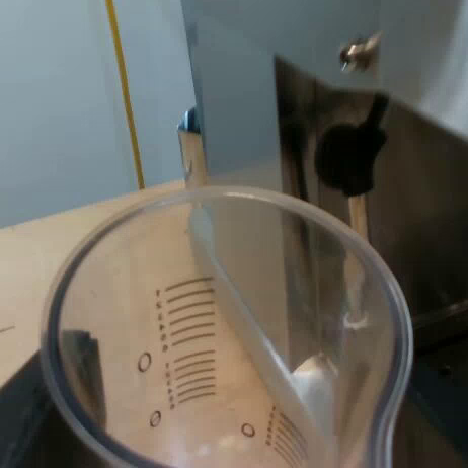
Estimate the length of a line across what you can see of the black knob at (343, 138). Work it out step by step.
Physical span ≈ 2.3 cm
Edge pixels: (323, 133), (379, 149)
Span in pixels = sqrt((379 - 323)^2 + (149 - 133)^2) = 58 px
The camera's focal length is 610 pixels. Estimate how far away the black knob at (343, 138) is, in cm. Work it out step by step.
Depth = focal length * physical span / span in pixels = 610 * 2.3 / 58 = 24.2 cm
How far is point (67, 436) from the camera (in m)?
0.093
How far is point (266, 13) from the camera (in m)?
0.239
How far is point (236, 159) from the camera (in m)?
0.318
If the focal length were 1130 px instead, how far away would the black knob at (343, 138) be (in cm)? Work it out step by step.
Depth = focal length * physical span / span in pixels = 1130 * 2.3 / 58 = 44.8 cm
